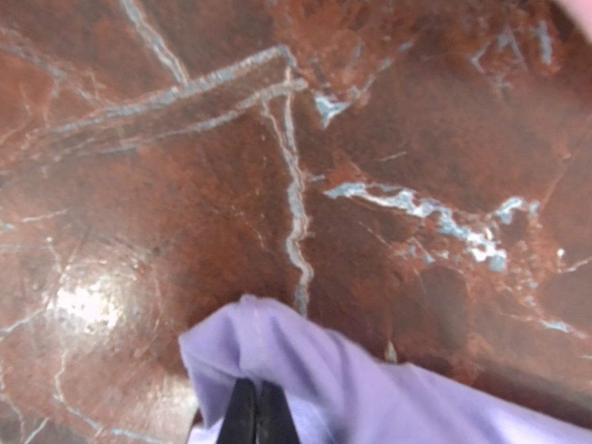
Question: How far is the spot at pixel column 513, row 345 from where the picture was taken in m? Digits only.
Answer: 0.112

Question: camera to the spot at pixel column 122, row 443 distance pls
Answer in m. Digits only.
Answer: 0.098

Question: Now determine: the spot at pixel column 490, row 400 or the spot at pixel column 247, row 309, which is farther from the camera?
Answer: spot at pixel column 490, row 400

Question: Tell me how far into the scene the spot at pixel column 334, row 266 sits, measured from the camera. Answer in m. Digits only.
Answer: 0.094

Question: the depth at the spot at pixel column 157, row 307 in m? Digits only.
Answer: 0.088

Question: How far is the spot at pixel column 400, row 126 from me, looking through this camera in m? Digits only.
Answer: 0.087

